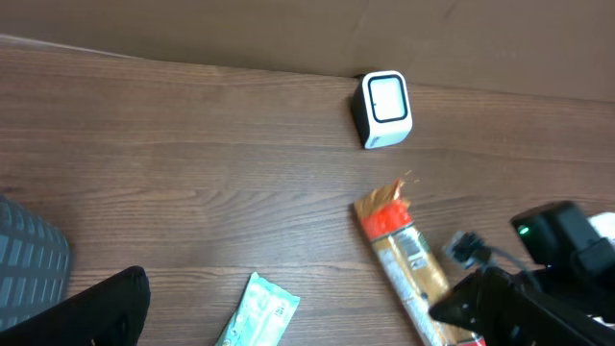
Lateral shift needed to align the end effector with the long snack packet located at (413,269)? 15.9 cm to the right.
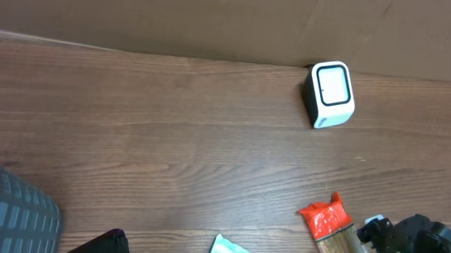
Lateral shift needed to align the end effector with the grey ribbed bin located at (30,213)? 30.4 cm to the left.
